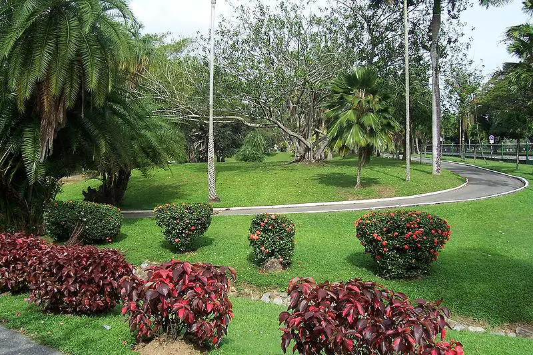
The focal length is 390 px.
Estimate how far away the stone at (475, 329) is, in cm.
595.3
